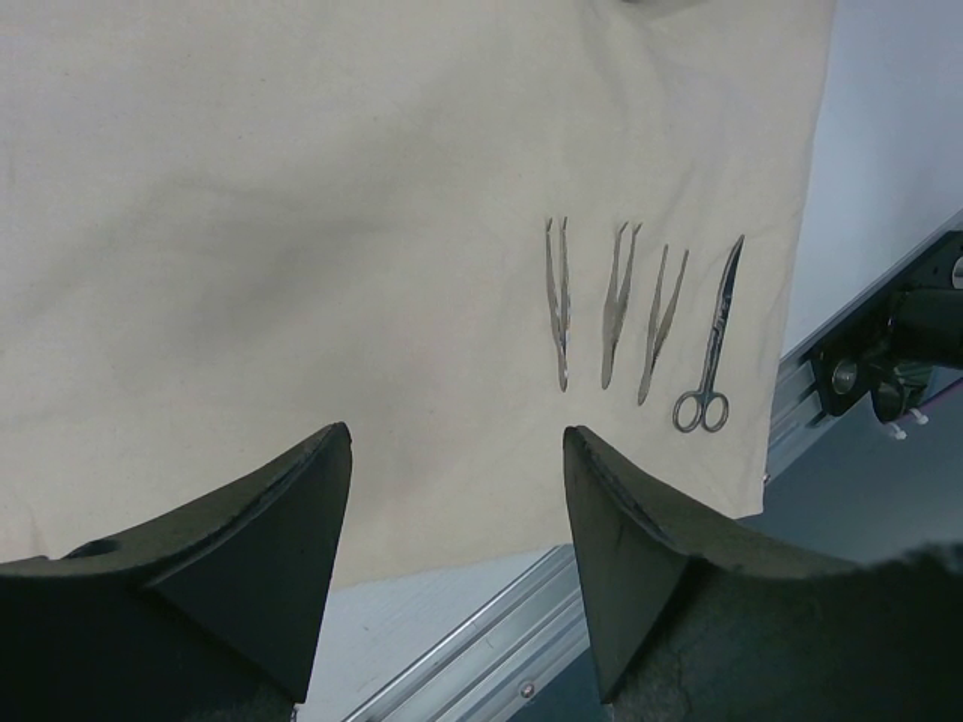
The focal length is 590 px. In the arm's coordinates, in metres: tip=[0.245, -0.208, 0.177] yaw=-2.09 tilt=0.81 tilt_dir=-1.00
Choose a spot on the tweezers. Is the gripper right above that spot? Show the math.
Tweezers: at (560, 316)
Where the gripper would land: (330, 347)
Gap right in the picture ≈ 0.132 m
Gap up in the picture ≈ 0.010 m
Picture right, in the arm's axes = (cos(yaw), sin(yaw)) = (cos(-2.09), sin(-2.09)) = (-0.496, -0.868)
Picture up, in the arm's axes = (-sin(yaw), cos(yaw)) = (0.868, -0.496)
Move = gap right × picture right + gap up × picture up = 0.132 × (-0.496, -0.868) + 0.010 × (0.868, -0.496) = (-0.057, -0.120) m
Goal = tip + move = (0.245, -0.208) + (-0.057, -0.120) = (0.188, -0.328) m
Length of the move = √((-0.057)² + (-0.120)²) = 0.133 m
Lined up (within 0.02 m)? 0.133 ≥ 0.02, so no
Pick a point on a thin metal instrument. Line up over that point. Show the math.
Thin metal instrument: at (656, 334)
Where the gripper would land: (330, 347)
Gap right in the picture ≈ 0.206 m
Gap up in the picture ≈ -0.004 m
Picture right, in the arm's axes = (cos(yaw), sin(yaw)) = (cos(-2.09), sin(-2.09)) = (-0.496, -0.868)
Picture up, in the arm's axes = (-sin(yaw), cos(yaw)) = (0.868, -0.496)
Move = gap right × picture right + gap up × picture up = 0.206 × (-0.496, -0.868) + (-0.004) × (0.868, -0.496) = (-0.106, -0.177) m
Goal = tip + move = (0.245, -0.208) + (-0.106, -0.177) = (0.139, -0.385) m
Length of the move = √((-0.106)² + (-0.177)²) = 0.206 m
Lined up to begin with (within 0.02 m)? 0.206 ≥ 0.02, so no
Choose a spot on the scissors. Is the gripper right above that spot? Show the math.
Scissors: at (703, 397)
Where the gripper would land: (330, 347)
Gap right in the picture ≈ 0.254 m
Gap up in the picture ≈ -0.051 m
Picture right, in the arm's axes = (cos(yaw), sin(yaw)) = (cos(-2.09), sin(-2.09)) = (-0.496, -0.868)
Picture up, in the arm's axes = (-sin(yaw), cos(yaw)) = (0.868, -0.496)
Move = gap right × picture right + gap up × picture up = 0.254 × (-0.496, -0.868) + (-0.051) × (0.868, -0.496) = (-0.170, -0.195) m
Goal = tip + move = (0.245, -0.208) + (-0.170, -0.195) = (0.075, -0.403) m
Length of the move = √((-0.170)² + (-0.195)²) = 0.259 m
Lined up (within 0.02 m)? 0.259 ≥ 0.02, so no
